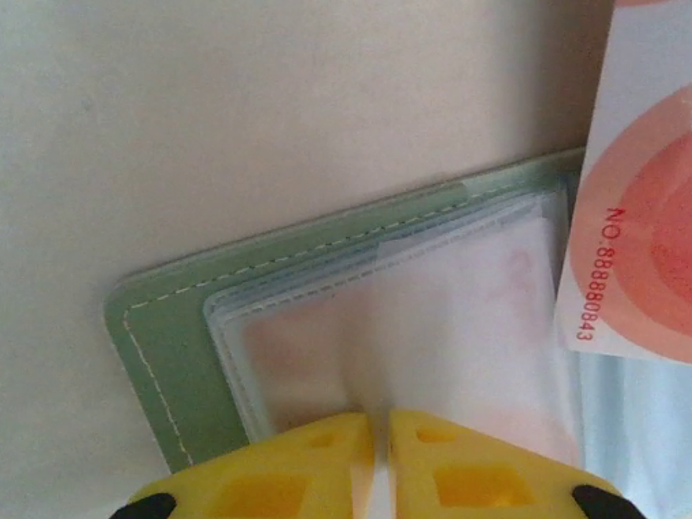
[request] Quick one: depth of pixel (514, 488)? Answer in centimetres. Reply in plain English.
[reply] Pixel (514, 488) sits 6.9 centimetres from the camera.
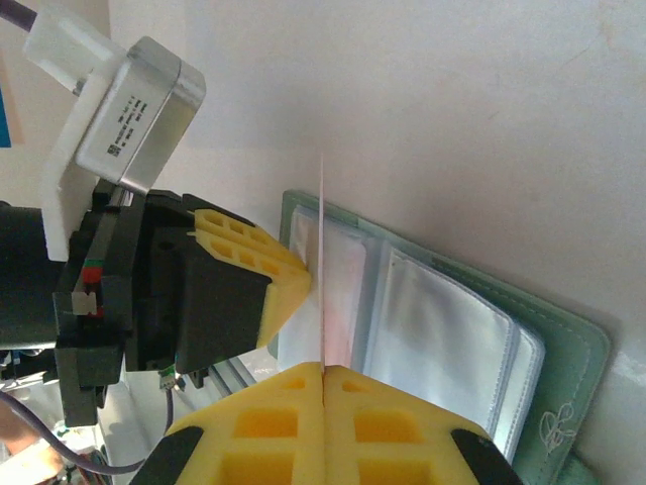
[request] Quick one: depth of pixel (285, 89)? Answer in centimetres. Reply in plain English.
[reply] Pixel (285, 89) sits 20.9 centimetres from the camera.
